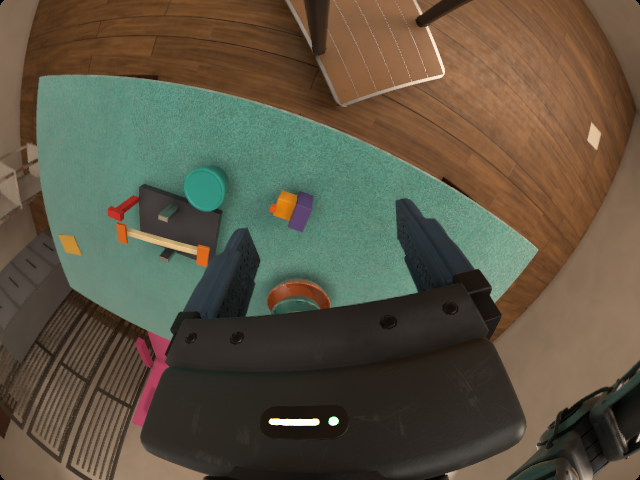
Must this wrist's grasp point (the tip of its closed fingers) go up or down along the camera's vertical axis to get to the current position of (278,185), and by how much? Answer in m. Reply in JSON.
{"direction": "up", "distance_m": 0.123}

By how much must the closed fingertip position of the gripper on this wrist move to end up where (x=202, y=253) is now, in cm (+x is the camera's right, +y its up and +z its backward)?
(-28.9, -3.8, -38.3)

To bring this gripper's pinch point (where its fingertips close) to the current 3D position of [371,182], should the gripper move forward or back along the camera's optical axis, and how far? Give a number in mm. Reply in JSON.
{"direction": "forward", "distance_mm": 387}

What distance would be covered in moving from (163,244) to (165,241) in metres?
0.01

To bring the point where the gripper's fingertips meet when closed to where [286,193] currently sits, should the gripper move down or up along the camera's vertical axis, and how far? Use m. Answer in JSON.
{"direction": "up", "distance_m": 0.100}

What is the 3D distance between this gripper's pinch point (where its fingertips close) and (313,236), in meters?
0.47

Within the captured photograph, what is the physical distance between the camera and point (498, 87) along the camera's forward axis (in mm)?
931

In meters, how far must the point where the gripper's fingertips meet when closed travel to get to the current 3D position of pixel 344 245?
0.49

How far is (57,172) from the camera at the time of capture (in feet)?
1.55

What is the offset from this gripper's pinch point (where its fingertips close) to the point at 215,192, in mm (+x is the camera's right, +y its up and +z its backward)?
(-234, 100, -336)

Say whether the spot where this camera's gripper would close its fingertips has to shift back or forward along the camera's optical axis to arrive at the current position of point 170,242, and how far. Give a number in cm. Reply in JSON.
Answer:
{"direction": "forward", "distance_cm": 36.8}

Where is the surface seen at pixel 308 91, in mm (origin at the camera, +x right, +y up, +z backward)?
(-58, 745, -1041)

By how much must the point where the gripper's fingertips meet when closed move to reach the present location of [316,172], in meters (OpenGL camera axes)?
(-0.010, 0.148, -0.376)

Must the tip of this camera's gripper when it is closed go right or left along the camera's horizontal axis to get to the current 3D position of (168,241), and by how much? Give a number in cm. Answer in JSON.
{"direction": "left", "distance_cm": 38.5}

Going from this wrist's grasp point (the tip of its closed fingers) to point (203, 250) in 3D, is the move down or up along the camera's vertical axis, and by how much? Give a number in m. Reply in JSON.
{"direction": "down", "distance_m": 0.031}

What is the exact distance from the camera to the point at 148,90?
0.40 meters

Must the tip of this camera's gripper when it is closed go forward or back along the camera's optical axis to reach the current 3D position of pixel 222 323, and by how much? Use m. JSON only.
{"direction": "back", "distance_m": 0.084}

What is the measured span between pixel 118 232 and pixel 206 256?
260 mm

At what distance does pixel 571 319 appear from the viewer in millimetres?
1391
